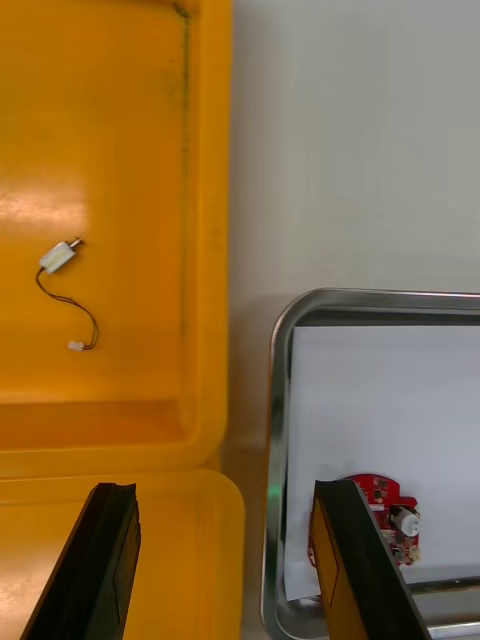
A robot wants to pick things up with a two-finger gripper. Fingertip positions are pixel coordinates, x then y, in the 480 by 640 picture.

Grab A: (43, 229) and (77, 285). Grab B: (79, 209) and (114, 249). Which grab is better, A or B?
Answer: A

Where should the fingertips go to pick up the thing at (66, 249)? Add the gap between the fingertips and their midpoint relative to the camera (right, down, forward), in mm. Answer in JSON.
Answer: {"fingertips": [[47, 234], [82, 274]], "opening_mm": 33, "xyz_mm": [-108, -36, 256]}

